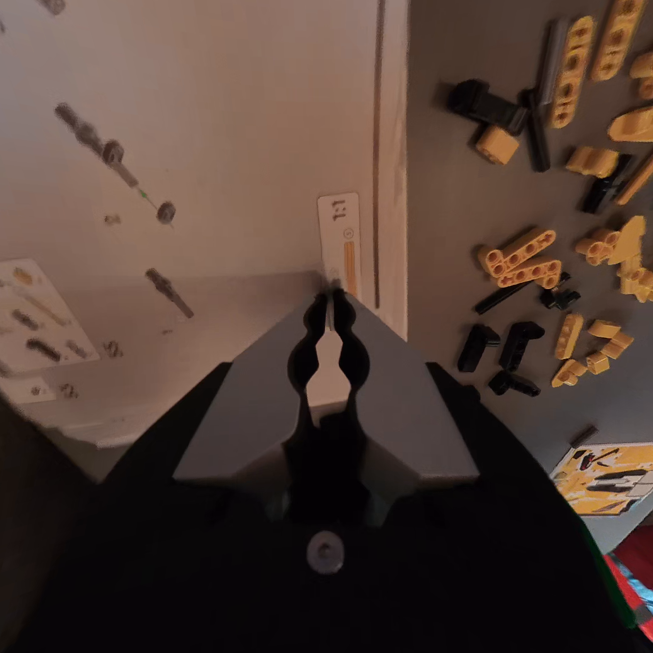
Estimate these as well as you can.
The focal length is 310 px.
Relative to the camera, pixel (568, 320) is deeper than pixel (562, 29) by 68mm.
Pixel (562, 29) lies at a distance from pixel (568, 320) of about 132mm.
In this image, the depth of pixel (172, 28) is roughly 93mm.
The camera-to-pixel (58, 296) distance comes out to 136mm.
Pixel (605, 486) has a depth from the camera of 290mm.
